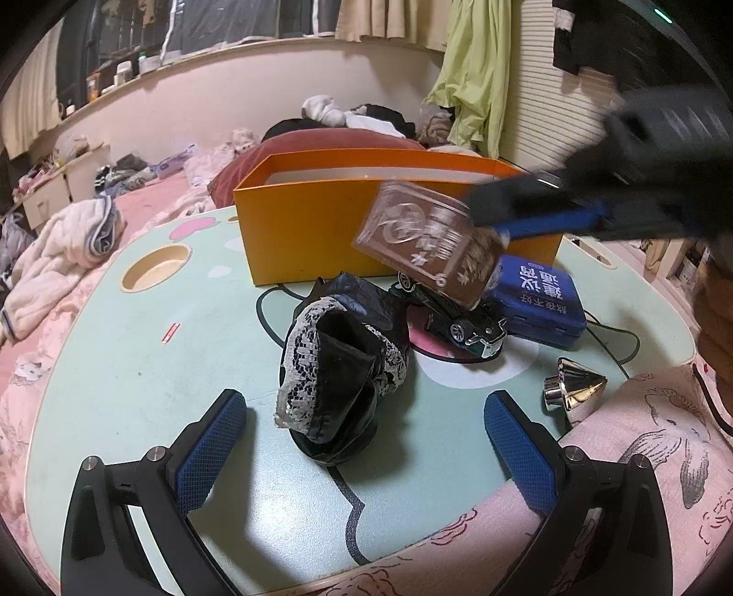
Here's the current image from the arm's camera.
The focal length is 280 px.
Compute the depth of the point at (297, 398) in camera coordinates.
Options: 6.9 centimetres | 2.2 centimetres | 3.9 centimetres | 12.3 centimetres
6.9 centimetres

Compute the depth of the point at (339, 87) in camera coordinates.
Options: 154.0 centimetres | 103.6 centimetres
103.6 centimetres

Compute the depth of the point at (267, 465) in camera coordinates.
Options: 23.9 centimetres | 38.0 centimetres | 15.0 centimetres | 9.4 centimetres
9.4 centimetres

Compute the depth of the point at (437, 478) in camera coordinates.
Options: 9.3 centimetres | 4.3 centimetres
9.3 centimetres

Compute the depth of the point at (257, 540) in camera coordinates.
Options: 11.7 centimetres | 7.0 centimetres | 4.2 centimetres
7.0 centimetres

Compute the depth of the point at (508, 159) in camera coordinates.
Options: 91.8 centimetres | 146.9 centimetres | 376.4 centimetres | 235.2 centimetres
91.8 centimetres

